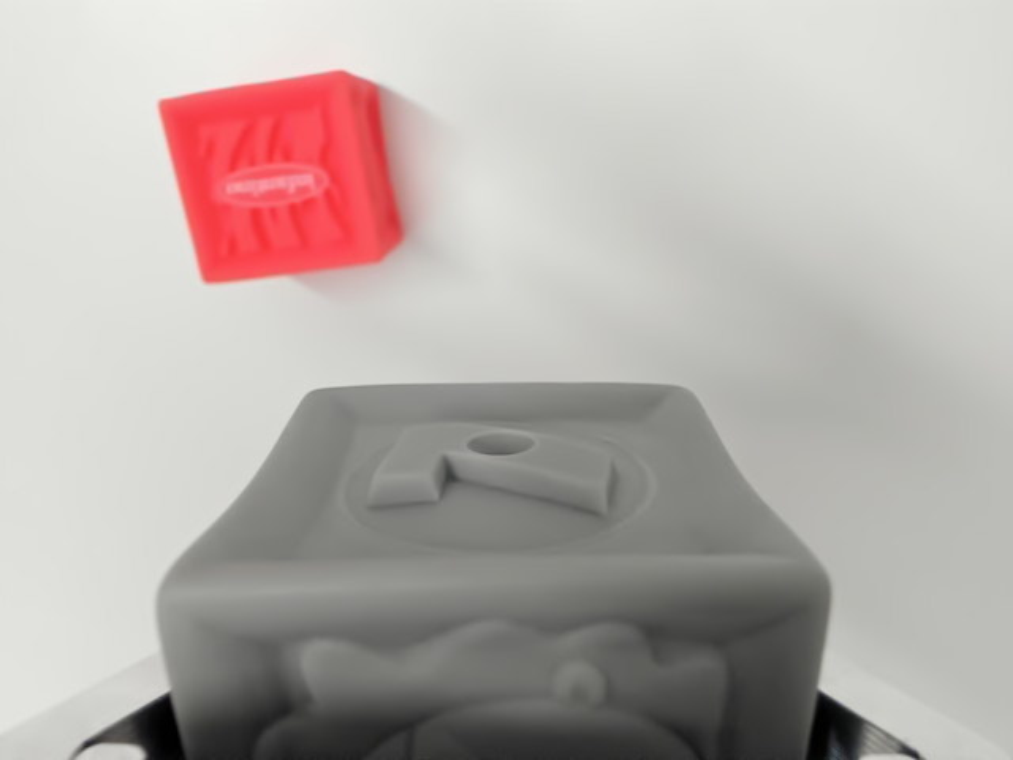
Quick check: width of the red cube? Measure in centimeters. No need to be exact.
6 cm

Range to the red cube? Measure in centimeters. No need to be exact.
23 cm

